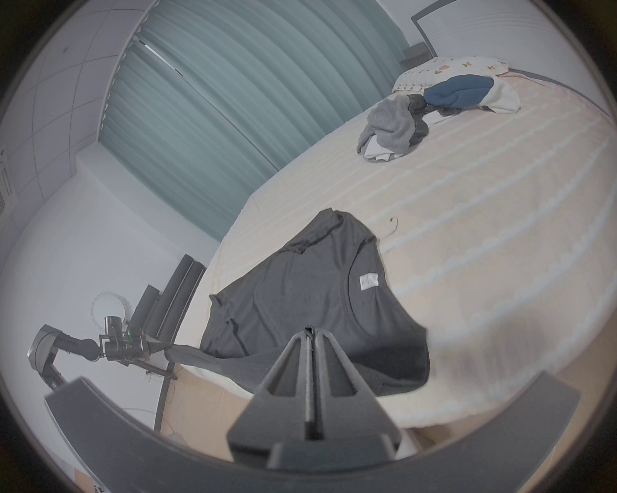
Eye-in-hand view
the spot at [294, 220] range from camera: 21.3 inches
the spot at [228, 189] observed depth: 73.7 inches
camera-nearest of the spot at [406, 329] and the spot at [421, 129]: the spot at [406, 329]
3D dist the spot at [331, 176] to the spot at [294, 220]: 8.3 inches
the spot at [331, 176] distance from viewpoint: 22.1 inches
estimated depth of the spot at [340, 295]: 10.0 inches
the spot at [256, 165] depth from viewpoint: 64.5 inches
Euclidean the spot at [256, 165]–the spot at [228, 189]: 20.1 inches
